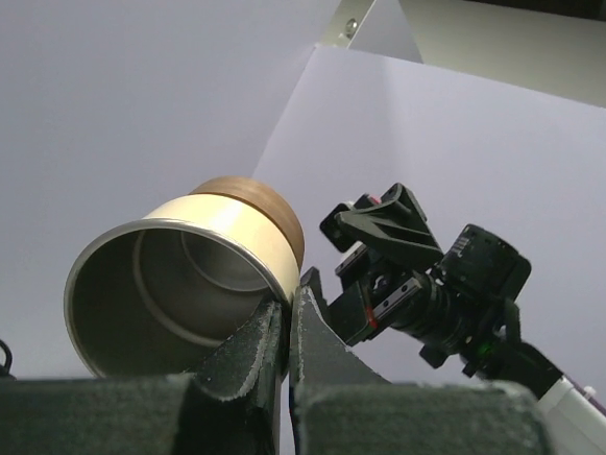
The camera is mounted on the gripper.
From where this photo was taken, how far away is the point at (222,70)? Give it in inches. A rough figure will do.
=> approx. 33 inches
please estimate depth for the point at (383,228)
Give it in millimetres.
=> approx. 288 millimetres
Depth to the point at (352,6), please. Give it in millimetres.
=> approx. 2756 millimetres
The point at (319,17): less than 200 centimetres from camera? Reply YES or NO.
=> YES
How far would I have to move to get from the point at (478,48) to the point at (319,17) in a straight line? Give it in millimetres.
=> approx. 1677 millimetres
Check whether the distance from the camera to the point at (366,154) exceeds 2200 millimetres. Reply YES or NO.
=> NO
